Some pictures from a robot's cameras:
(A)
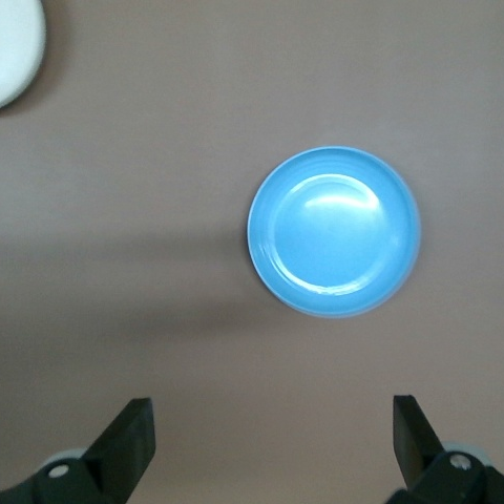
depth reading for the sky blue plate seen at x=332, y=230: 19.3 inches
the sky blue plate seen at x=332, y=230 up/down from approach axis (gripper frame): 1.9 inches up
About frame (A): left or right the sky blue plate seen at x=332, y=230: Right
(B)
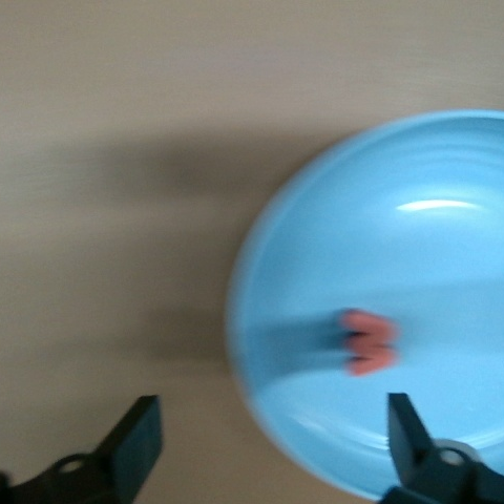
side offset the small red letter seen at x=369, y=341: 1.8 inches to the right
